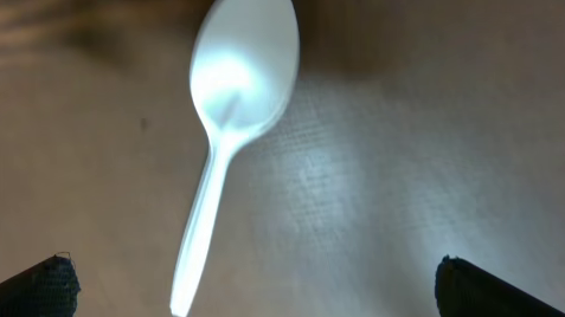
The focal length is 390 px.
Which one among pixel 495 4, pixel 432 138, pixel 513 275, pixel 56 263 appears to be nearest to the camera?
pixel 56 263

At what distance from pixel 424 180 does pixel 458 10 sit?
0.067m

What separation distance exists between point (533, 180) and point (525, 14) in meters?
0.066

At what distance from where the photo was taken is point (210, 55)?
0.475ft

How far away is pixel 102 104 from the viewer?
15.7 centimetres

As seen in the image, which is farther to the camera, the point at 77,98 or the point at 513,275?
the point at 513,275

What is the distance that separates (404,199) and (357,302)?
0.194ft

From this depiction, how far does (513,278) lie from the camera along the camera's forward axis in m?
0.182

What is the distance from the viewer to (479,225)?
0.563 feet

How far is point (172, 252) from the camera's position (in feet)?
0.608

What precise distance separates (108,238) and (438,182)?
0.505 ft

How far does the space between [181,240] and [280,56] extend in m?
0.098

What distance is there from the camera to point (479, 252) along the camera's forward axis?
0.177 metres

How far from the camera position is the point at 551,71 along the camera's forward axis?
145 millimetres

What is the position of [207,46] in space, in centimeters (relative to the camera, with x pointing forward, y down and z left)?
(14.4, -4.3, 2.9)

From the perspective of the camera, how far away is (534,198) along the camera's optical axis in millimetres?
165

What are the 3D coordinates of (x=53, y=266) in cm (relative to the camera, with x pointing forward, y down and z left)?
(8.5, 2.5, 5.3)

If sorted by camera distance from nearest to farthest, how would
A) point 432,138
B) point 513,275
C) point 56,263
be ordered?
point 56,263, point 432,138, point 513,275

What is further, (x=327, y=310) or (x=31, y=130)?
(x=327, y=310)

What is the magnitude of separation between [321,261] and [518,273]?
0.283 ft

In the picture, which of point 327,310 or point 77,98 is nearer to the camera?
point 77,98

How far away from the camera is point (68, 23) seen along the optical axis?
144 mm

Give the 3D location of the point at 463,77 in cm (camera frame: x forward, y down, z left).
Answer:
(14.7, -3.0, -6.7)
